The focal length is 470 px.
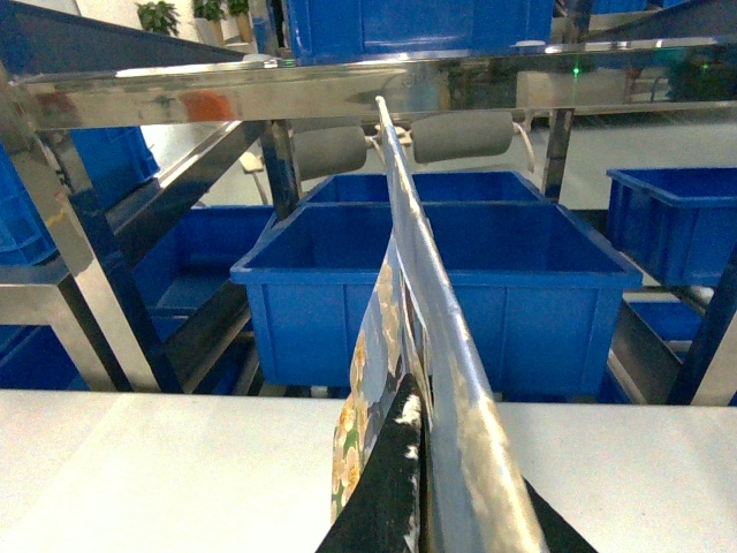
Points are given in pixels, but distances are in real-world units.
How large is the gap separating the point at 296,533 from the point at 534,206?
64.0cm

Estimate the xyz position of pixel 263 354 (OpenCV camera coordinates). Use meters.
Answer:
(-0.151, 0.089, 0.615)

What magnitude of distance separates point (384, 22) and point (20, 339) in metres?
0.968

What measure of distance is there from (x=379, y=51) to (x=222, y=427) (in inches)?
20.02

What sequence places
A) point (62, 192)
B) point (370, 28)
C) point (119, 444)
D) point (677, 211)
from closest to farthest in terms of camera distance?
point (62, 192) → point (119, 444) → point (370, 28) → point (677, 211)

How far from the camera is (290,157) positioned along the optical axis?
115.0cm

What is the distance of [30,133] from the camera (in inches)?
15.74

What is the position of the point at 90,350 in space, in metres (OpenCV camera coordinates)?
(-0.345, 0.077, 0.557)

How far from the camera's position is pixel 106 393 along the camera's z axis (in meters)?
0.572

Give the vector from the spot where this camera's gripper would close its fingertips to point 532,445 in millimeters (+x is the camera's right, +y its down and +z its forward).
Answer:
(148, 139, 371)

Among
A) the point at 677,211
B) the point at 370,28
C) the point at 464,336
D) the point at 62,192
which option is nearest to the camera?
the point at 464,336

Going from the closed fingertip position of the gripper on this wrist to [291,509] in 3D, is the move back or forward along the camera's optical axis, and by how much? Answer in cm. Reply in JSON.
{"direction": "forward", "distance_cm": 33.5}

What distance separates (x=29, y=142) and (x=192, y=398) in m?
0.310

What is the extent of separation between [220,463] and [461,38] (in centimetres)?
57.8

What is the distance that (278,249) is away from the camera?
69.5 centimetres

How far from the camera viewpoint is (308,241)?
2.811 ft

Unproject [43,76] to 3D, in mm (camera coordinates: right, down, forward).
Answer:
(-281, -177, 391)

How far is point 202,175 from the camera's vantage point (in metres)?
0.808

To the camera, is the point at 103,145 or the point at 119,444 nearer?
the point at 119,444

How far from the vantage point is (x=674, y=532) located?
39.6 centimetres

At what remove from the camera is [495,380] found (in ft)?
1.927

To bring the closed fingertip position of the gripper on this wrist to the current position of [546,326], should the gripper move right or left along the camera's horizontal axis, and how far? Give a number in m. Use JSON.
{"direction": "right", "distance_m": 0.190}

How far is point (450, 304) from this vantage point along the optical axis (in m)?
0.085

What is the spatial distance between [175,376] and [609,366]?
63.1 centimetres

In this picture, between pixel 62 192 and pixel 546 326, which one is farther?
pixel 546 326

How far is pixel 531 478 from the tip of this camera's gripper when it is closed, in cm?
40.5

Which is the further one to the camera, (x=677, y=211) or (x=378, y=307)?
(x=677, y=211)
